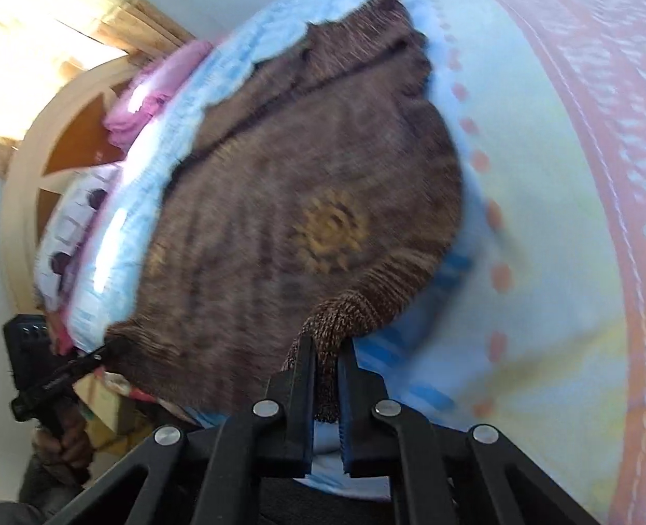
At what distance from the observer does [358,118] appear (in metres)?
0.218

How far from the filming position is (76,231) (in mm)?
842

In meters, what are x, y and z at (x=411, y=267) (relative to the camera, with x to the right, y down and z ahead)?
(0.040, 0.002, 0.139)

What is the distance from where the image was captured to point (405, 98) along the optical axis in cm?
19.4

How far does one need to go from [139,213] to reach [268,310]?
16.87 inches

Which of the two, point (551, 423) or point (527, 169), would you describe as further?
point (527, 169)

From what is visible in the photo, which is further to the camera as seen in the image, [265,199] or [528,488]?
[265,199]

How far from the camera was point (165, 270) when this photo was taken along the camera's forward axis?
0.327 meters

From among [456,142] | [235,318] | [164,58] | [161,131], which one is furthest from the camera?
[164,58]

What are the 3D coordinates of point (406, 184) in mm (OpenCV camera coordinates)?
(47, -44, 172)

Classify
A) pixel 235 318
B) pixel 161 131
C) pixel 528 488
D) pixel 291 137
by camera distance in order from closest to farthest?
1. pixel 528 488
2. pixel 235 318
3. pixel 291 137
4. pixel 161 131

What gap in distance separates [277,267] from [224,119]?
0.321m

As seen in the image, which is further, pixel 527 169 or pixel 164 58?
pixel 164 58

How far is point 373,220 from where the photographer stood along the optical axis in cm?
18.1

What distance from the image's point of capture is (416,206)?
0.164 metres

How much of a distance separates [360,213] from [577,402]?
15.4 centimetres

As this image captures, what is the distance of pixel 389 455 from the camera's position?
0.063 metres

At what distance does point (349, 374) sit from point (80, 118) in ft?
5.676

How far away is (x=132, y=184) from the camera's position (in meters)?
0.687

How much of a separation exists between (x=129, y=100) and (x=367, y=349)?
5.276 feet

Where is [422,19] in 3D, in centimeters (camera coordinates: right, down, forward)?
(10.2, -24.8, 24.3)

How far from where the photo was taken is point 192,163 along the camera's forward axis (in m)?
0.413

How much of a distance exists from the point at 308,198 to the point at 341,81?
0.421 ft
